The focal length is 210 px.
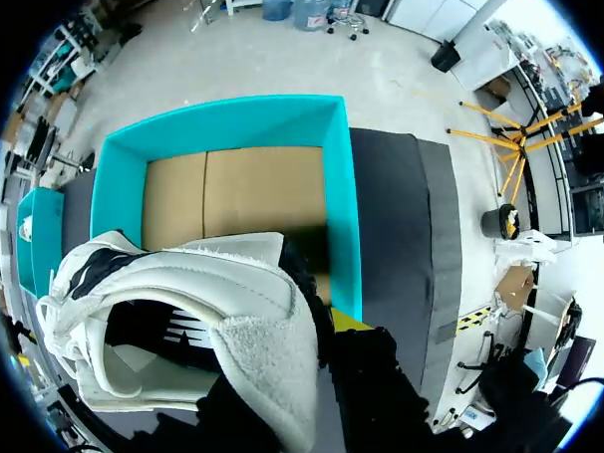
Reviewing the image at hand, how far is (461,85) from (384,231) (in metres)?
2.32

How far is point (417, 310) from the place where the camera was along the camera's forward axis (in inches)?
13.66

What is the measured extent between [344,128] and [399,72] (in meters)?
1.75

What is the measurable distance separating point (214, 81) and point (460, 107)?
82.39 inches

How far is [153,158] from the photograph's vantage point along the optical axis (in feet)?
1.06

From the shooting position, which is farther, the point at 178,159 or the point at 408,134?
the point at 408,134

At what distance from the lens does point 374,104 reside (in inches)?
47.74

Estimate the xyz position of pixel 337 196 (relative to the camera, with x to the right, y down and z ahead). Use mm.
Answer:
(45, -38, 264)

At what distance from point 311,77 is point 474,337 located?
2.46m

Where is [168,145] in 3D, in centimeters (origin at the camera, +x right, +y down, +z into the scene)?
(-22.9, -13.8, 28.7)

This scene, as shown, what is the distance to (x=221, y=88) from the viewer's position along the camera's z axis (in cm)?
117.8

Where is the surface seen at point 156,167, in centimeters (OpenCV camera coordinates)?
(-28.7, -11.7, 33.0)

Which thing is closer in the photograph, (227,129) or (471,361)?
(227,129)

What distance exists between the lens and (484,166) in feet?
4.03

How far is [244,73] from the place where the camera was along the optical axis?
119.3 cm

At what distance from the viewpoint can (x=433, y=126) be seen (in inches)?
48.15

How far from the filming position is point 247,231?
0.33 m

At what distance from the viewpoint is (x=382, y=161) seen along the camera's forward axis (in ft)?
1.19

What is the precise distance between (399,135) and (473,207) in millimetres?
1372

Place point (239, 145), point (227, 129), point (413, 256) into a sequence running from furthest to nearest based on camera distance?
point (413, 256), point (239, 145), point (227, 129)

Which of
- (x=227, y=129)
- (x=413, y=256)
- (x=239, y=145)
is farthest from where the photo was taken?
(x=413, y=256)

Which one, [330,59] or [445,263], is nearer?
[445,263]

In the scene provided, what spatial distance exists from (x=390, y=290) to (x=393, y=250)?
0.07m
